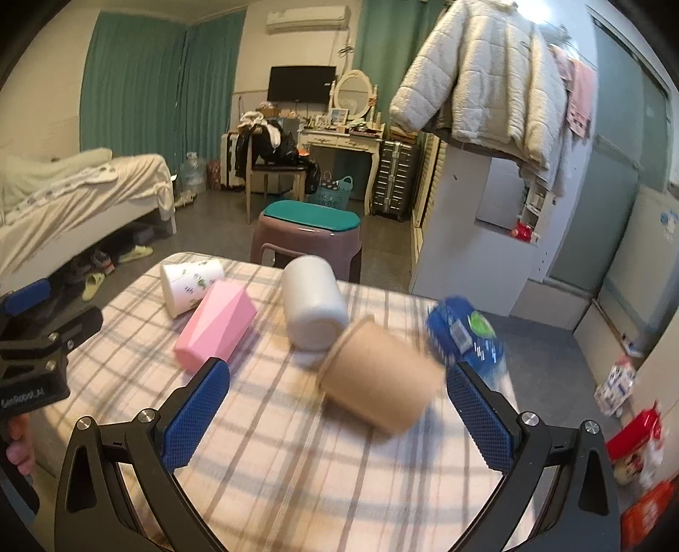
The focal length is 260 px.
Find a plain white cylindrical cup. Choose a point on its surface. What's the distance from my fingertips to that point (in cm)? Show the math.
Where the fingertips would meet: at (341, 357), depth ≈ 12.9 cm
Plain white cylindrical cup: at (313, 304), depth ≈ 26.6 cm
Ahead = object depth − fingertip depth = 26.6 − 12.9 = 13.7 cm
Right of the fingertips ≈ -2.7 cm
Down from the fingertips ≈ -1.7 cm
Distance = √(ahead² + right² + down²) = √(13.7² + (-2.7)² + (-1.7)²) = 14.1 cm
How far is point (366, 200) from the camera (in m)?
2.24
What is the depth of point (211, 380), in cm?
9.0
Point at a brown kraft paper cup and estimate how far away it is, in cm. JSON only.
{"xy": [380, 382], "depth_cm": 18.8}
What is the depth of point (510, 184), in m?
2.15
